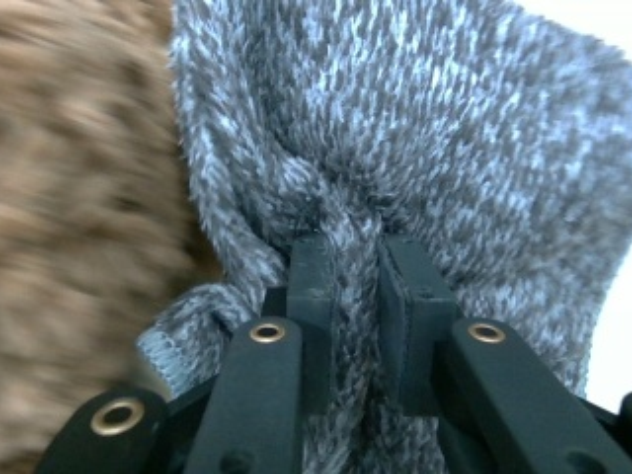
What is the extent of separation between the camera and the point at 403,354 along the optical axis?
8.1cm

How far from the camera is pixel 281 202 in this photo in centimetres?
10.9

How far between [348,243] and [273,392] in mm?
55

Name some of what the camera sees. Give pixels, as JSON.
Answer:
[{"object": "grey knit garment", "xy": [451, 149]}]

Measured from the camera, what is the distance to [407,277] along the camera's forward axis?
0.086m

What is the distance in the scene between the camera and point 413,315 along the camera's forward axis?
0.080 m

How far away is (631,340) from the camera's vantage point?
0.149 metres

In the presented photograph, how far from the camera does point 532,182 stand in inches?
5.44

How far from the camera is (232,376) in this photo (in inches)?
2.48

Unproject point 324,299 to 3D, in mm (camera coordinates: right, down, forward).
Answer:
(2, 12, 81)

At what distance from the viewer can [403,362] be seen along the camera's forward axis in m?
0.081

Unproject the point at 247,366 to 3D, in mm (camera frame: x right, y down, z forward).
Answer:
(-10, 20, 66)
